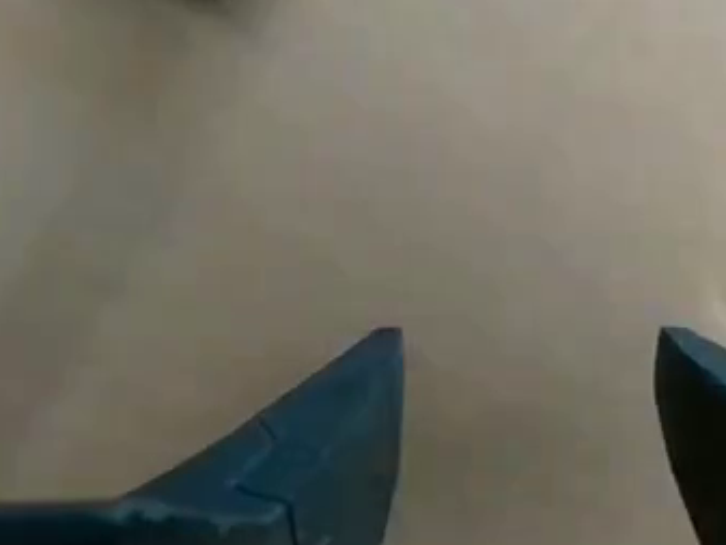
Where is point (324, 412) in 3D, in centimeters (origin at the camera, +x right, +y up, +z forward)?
(-0.4, -1.5, 7.8)

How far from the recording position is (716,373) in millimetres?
81

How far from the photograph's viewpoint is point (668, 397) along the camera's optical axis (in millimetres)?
95

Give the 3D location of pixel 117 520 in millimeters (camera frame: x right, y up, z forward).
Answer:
(-12, -12, 38)

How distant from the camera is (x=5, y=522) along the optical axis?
0.039 m

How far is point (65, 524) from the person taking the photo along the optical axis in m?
0.038

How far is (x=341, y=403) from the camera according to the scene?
0.259 feet

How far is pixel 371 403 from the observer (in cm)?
8.3

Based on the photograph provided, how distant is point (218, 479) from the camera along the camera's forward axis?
2.54 inches

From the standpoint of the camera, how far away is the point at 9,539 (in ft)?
0.127

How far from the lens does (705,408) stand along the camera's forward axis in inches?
3.26
